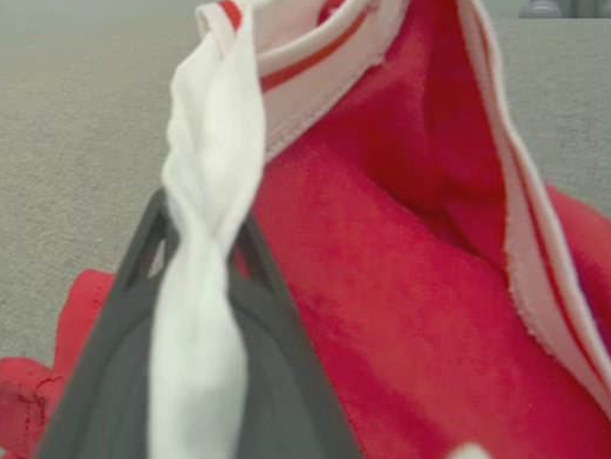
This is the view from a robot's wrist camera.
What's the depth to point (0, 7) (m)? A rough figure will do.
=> roughly 0.91 m
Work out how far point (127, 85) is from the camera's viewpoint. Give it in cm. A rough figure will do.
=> roughly 37 cm
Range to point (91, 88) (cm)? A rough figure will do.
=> roughly 39 cm
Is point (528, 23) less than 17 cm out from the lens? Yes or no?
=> no
